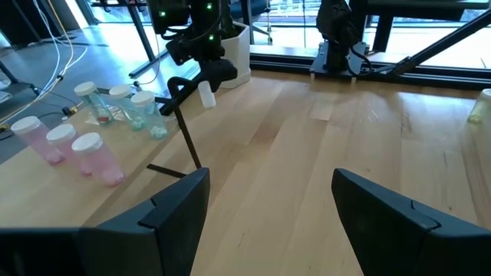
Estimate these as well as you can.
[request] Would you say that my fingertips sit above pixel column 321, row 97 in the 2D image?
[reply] No
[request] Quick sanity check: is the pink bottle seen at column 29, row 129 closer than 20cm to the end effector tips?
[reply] No
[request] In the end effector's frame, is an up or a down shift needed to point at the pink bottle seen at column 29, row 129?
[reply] Down
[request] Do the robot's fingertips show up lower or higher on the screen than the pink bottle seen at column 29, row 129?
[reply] Lower
